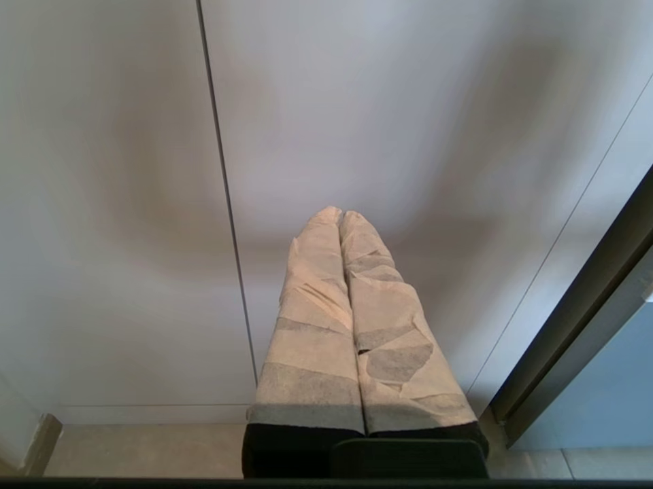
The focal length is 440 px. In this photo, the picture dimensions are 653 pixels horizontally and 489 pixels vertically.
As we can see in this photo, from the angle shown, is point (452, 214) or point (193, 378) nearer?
point (452, 214)

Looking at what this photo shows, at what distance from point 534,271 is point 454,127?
1.030 feet

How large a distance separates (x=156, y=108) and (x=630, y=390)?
36.10 inches

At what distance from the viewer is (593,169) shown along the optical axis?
0.564 metres

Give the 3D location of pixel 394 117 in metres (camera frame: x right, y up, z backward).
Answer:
(0.071, 0.137, -0.485)

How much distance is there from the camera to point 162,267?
61.7cm

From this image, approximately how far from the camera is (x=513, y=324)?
2.627 ft

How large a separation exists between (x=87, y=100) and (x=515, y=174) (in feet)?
1.609

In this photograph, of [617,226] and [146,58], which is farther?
[617,226]

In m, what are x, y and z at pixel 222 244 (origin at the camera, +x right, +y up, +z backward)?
(-0.143, -0.001, -0.596)

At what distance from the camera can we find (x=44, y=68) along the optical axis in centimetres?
40.5

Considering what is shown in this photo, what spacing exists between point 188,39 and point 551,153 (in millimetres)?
424

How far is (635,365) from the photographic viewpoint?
2.507ft

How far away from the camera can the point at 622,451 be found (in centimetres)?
104.5

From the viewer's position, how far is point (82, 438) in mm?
979

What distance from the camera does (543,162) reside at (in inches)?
21.57

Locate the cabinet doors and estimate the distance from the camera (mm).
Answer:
(68, 170), 485 mm

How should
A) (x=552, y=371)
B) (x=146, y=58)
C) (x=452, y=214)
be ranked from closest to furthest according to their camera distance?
(x=146, y=58), (x=452, y=214), (x=552, y=371)
